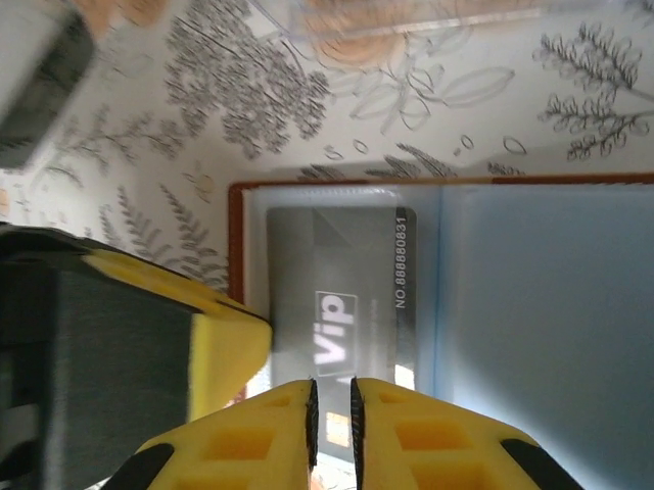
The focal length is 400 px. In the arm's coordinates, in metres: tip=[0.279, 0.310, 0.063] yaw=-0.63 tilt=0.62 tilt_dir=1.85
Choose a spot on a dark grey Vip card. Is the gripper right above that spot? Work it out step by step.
Dark grey Vip card: at (334, 278)
Spot straight below the gripper: (390, 349)
Error right in the picture ≈ -0.021 m
Error up in the picture ≈ 0.022 m
Picture right, in the arm's axes = (cos(yaw), sin(yaw)) = (cos(-0.63), sin(-0.63)) = (0.808, -0.589)
Picture up, in the arm's axes = (-sin(yaw), cos(yaw)) = (0.589, 0.808)
Move = error right × picture right + error up × picture up = -0.021 × (0.808, -0.589) + 0.022 × (0.589, 0.808) = (-0.004, 0.030) m
New position = tip + move = (0.279, 0.310) + (-0.004, 0.030) = (0.275, 0.340) m
Distance to move = √((-0.004)² + 0.030²) = 0.030 m
Lined up (within 0.02 m)? 0.030 ≥ 0.02, so no
